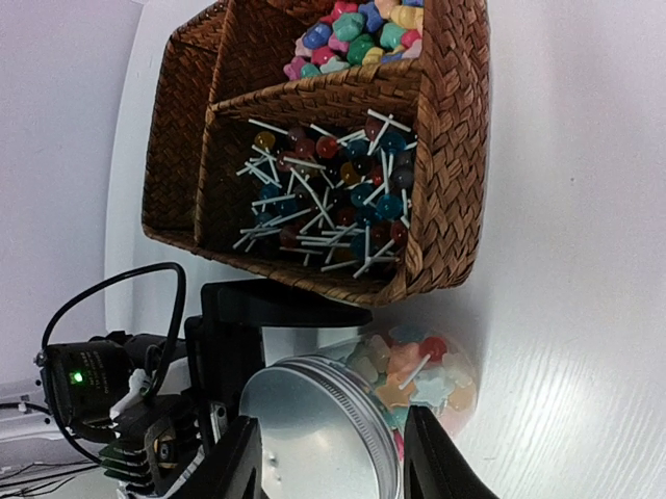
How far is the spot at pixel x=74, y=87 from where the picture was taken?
Around 21.4 inches

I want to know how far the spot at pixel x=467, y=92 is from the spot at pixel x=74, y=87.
Around 29.2 inches

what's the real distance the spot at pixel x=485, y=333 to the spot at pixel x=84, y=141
Around 29.4 inches

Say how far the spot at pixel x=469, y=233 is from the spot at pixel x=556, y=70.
Around 4.1 inches

